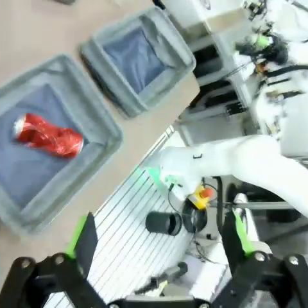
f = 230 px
Q: depth check: the spot at (88, 58) beyond the red can at (47, 135)? (Y/N)
A: Y
Q: the spot at (32, 41) vs the spot at (271, 284), which is further away
A: It would be the spot at (32, 41).
Q: Which of these is closer to the viewer: the spot at (7, 66) or the spot at (72, 264)?
A: The spot at (72, 264) sits closer.
Q: Compute the depth of the spot at (166, 159) in camera coordinates. Report lengths in mm. No need to be exact.
A: The spot at (166, 159) sits about 834 mm away.
